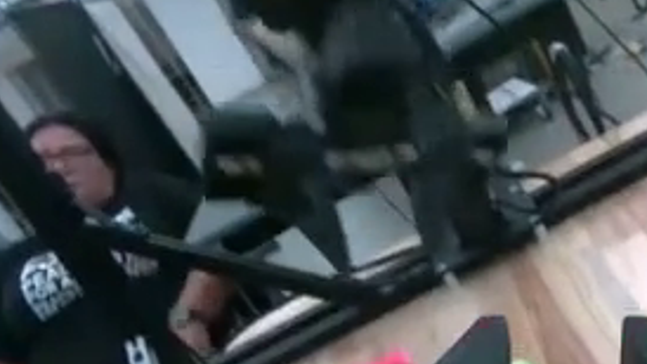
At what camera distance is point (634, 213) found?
71.2cm

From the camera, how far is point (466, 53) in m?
1.27

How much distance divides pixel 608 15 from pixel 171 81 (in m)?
2.56

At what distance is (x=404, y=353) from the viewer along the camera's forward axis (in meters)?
0.73

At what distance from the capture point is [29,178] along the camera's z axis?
0.80 m

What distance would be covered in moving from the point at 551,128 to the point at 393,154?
2.91 meters

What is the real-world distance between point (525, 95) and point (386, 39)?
3118 mm

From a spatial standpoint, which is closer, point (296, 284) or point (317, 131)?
point (317, 131)

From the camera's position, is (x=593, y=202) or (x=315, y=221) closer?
(x=315, y=221)

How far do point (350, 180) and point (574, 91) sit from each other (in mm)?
1290

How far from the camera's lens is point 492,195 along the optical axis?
0.82m

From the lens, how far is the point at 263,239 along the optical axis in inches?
50.04

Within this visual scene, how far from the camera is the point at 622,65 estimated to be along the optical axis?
3.41m

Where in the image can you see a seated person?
(48, 291)

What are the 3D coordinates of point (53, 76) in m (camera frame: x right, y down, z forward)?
(-1.300, -0.517, 4.202)

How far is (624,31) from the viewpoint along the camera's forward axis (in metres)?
3.80

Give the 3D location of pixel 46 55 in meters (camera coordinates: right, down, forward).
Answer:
(-1.328, -0.620, 4.193)

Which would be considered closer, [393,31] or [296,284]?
[393,31]
